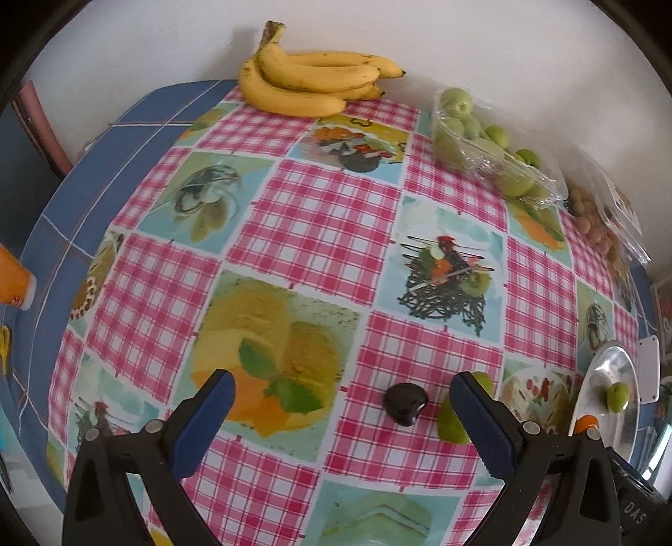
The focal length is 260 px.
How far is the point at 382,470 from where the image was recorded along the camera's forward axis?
0.502 ft

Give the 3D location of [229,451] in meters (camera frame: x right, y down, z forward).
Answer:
(-0.079, 0.111, 0.148)

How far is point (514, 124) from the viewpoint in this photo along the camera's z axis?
25.6 cm

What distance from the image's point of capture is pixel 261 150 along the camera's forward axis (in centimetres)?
24.0

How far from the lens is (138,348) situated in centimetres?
16.3

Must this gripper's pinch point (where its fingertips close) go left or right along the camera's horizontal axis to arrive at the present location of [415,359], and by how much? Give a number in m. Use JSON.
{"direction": "right", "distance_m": 0.056}

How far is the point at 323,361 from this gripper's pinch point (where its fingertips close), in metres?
0.050

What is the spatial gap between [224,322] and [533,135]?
47.9 centimetres

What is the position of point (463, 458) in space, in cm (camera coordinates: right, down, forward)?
(9.8, 12.8, 15.9)

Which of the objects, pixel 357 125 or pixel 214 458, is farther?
pixel 357 125

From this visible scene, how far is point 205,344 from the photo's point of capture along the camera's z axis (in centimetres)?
17.3

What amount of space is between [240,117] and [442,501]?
1.547ft

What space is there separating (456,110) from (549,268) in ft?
0.713

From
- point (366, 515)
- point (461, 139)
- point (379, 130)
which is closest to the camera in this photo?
point (366, 515)

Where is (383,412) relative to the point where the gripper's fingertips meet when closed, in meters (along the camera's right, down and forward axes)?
(0.031, 0.048, 0.038)

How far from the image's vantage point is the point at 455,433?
0.140 metres

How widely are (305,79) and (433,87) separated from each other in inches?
7.37

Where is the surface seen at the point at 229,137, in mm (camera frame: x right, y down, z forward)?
(-135, -192, 248)

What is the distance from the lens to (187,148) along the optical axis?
23.9cm

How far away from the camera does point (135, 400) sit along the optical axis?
148mm

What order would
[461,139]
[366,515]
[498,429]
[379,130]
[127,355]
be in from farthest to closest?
1. [379,130]
2. [461,139]
3. [127,355]
4. [366,515]
5. [498,429]

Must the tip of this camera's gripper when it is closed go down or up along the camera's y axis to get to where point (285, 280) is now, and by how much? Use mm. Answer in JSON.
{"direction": "up", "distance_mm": 46}

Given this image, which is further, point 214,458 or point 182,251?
point 182,251

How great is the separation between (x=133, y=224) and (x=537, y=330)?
16.84 inches

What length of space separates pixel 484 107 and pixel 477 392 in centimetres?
36.2

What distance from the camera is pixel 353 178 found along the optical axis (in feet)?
0.768
